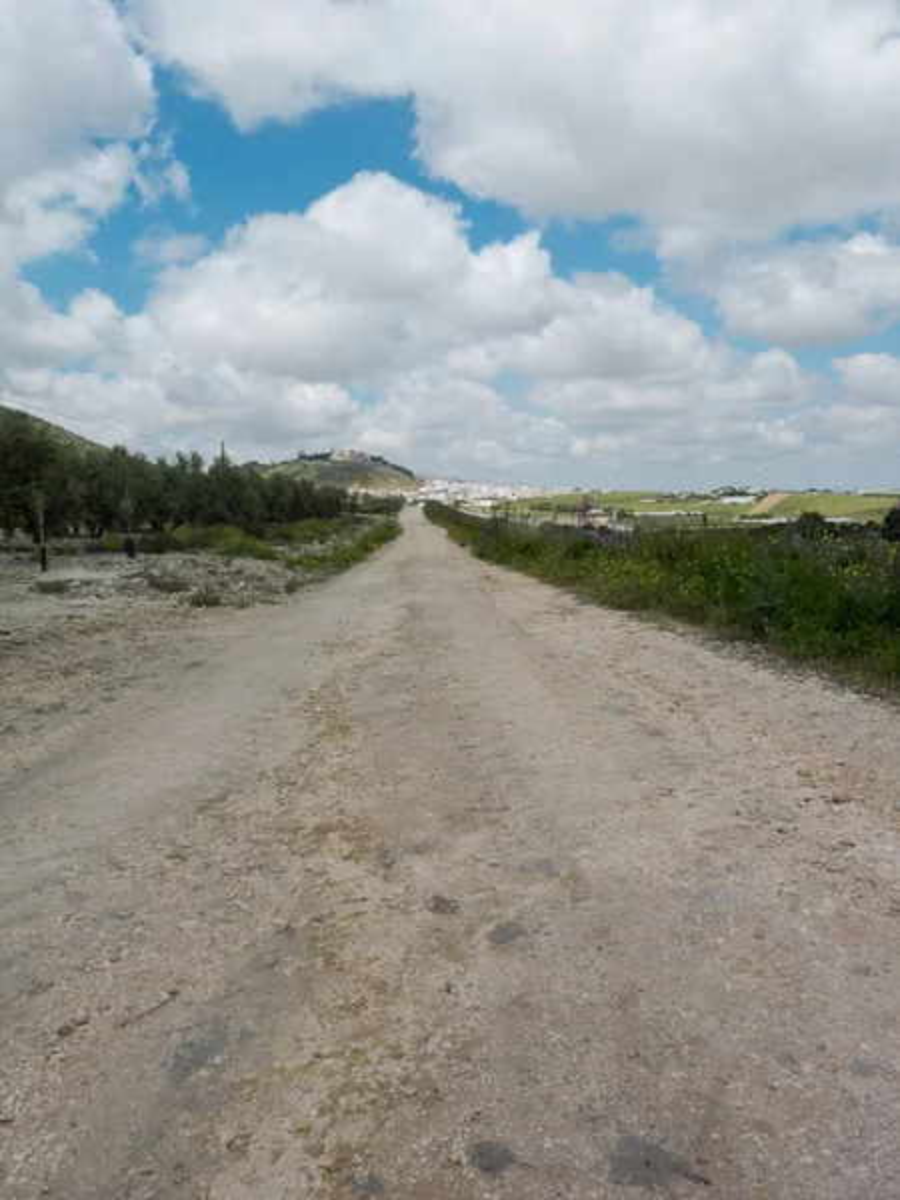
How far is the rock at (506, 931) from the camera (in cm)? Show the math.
Edge pixels: (487, 939), (524, 927)
Actual span ≈ 17.1 cm
Span in pixels = √((524 − 487)² + (939 − 927)²) = 39 px
Focal length ≈ 810 px
Distance from the camera = focal length × actual span ÷ span in pixels = 810 × 17.1 ÷ 39 = 355.2 cm
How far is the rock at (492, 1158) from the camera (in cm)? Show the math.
Edge pixels: (468, 1159), (516, 1159)
Actual span ≈ 13.5 cm
Span in pixels = 516 − 468 = 48 px
Distance from the camera = focal length × actual span ÷ span in pixels = 810 × 13.5 ÷ 48 = 227.8 cm
